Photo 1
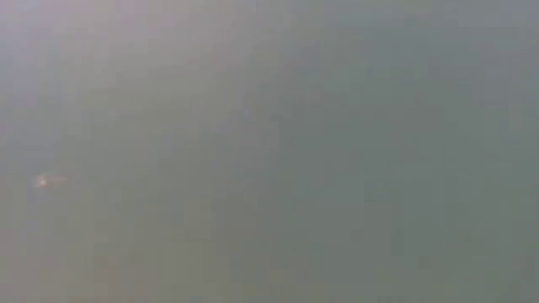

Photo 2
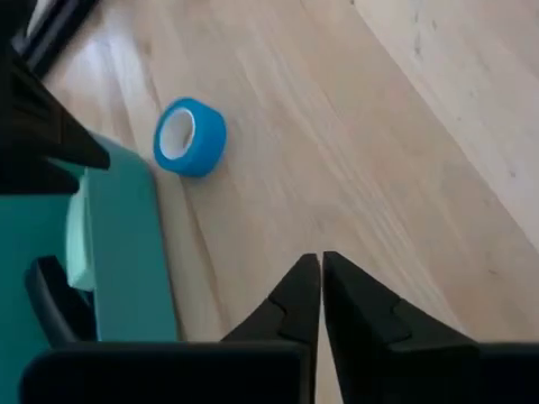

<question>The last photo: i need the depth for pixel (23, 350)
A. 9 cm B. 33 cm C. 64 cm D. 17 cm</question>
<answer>B</answer>
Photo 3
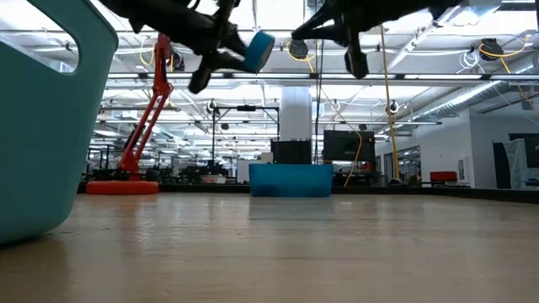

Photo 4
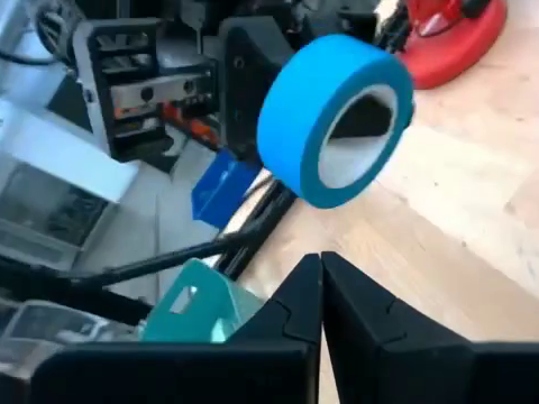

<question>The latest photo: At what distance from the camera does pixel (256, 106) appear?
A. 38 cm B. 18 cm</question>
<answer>B</answer>
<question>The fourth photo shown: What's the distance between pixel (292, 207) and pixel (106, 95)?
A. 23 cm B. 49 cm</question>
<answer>B</answer>
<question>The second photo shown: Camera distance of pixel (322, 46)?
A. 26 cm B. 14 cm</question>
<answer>A</answer>
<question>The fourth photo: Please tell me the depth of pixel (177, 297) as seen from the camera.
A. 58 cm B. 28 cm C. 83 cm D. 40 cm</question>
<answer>A</answer>
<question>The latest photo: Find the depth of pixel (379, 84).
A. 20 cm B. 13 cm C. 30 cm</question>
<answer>B</answer>
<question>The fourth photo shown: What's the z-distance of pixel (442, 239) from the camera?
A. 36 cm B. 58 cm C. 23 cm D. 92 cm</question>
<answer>A</answer>
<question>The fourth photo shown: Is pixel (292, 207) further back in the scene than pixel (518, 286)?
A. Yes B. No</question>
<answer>A</answer>
